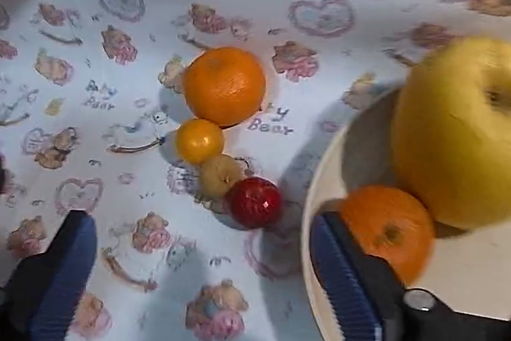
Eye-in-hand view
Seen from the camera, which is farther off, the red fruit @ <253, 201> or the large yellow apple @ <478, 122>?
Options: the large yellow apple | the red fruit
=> the red fruit
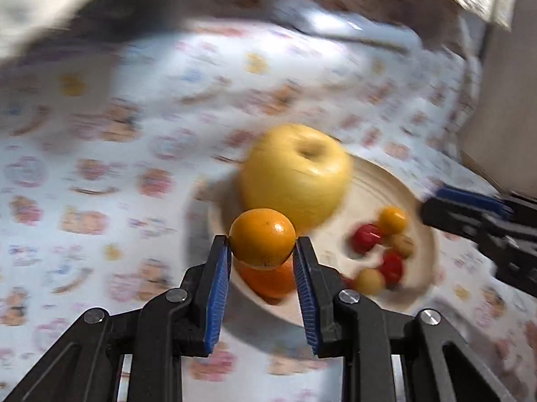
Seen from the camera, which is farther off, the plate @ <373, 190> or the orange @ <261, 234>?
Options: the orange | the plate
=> the plate
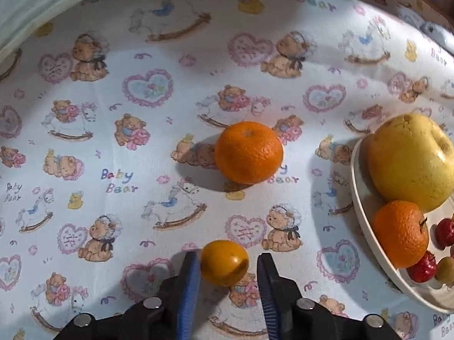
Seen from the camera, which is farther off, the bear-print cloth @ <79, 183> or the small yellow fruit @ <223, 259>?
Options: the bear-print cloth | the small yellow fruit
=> the bear-print cloth
